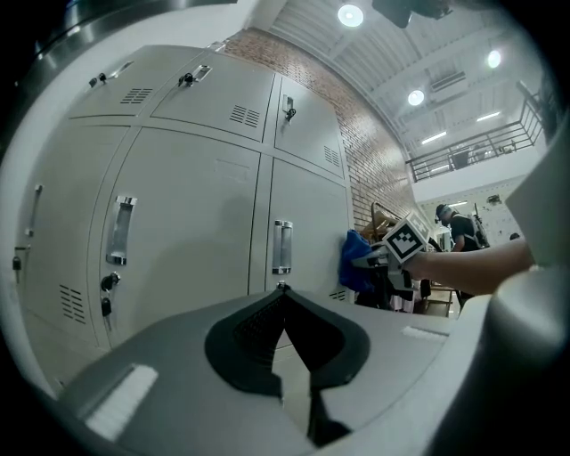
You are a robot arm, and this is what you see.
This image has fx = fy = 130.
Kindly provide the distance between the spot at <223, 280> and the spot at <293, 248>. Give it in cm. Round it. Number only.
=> 15
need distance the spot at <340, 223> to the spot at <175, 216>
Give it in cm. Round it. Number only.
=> 38
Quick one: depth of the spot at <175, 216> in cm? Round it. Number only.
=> 18
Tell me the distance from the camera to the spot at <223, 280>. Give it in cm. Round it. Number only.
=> 20
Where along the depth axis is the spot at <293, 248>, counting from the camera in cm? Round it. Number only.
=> 28
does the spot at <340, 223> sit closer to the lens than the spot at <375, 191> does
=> Yes
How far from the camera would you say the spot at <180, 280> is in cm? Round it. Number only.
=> 17
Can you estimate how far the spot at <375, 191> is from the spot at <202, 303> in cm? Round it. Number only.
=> 251
